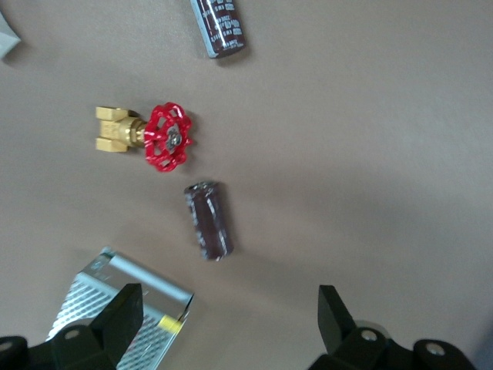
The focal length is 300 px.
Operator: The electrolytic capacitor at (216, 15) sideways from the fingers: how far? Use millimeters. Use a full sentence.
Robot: The TCP must translate sideways to align with the electrolytic capacitor at (216, 15), by 12 millimeters left.
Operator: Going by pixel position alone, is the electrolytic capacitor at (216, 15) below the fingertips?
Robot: No.
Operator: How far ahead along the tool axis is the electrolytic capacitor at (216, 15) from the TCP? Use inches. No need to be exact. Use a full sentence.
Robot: Looking down the gripper's axis, the fingertips are behind the electrolytic capacitor at (216, 15) by 2 inches.
